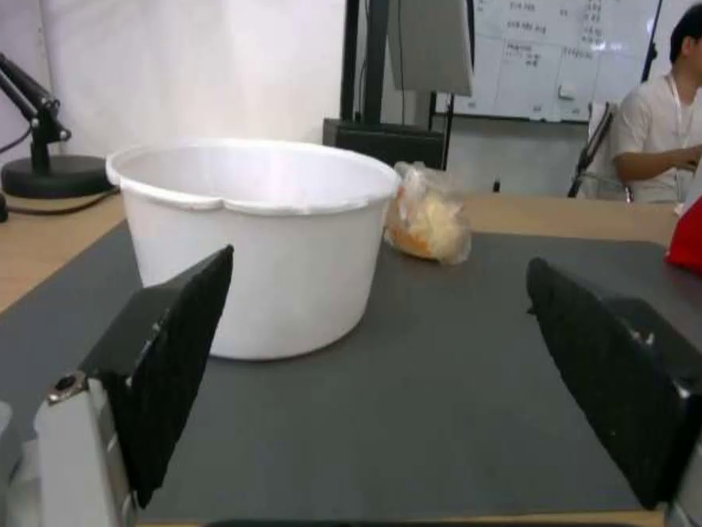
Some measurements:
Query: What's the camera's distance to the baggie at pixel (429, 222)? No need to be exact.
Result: About 414 millimetres
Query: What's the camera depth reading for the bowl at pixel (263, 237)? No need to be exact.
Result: About 229 millimetres
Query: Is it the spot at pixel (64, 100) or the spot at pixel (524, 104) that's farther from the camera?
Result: The spot at pixel (524, 104)
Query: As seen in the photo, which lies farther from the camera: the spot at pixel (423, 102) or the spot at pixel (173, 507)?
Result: The spot at pixel (423, 102)
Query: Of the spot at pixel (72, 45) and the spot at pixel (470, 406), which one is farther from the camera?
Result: The spot at pixel (72, 45)
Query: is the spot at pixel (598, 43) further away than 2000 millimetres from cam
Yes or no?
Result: Yes
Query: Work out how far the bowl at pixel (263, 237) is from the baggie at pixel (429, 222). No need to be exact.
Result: About 230 millimetres
